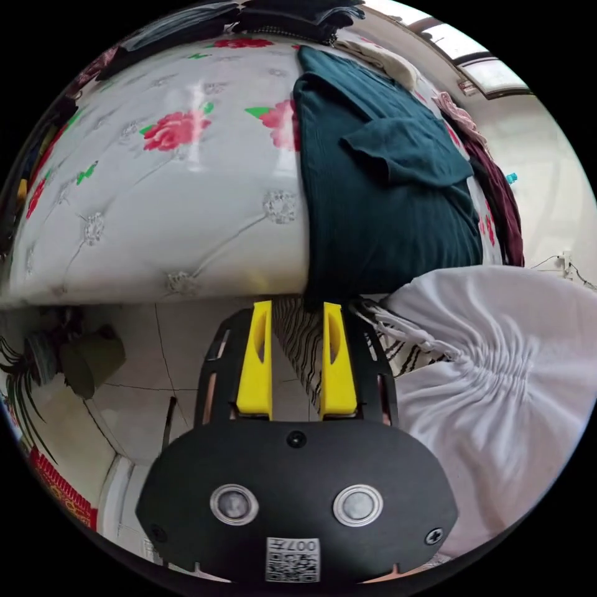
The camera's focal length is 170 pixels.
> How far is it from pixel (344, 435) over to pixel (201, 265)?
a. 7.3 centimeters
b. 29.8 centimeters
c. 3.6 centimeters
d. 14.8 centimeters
d
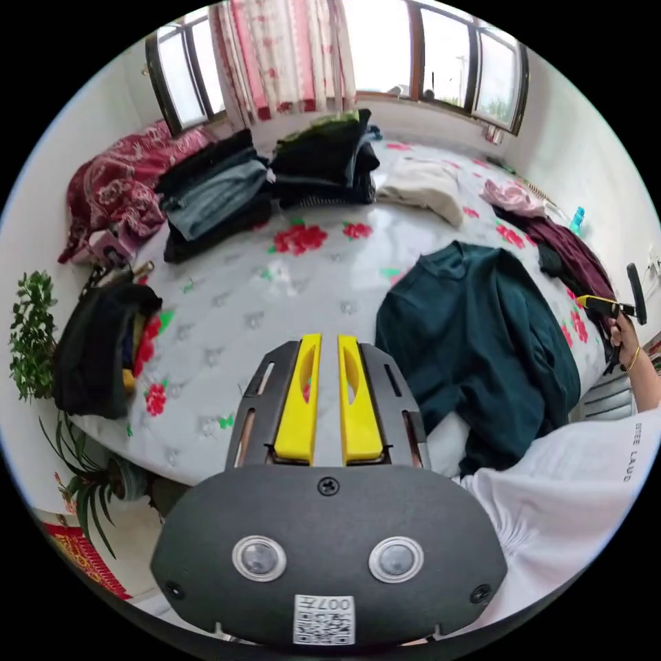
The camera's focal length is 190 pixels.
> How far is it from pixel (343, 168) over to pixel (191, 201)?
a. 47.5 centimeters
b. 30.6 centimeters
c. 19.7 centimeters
a
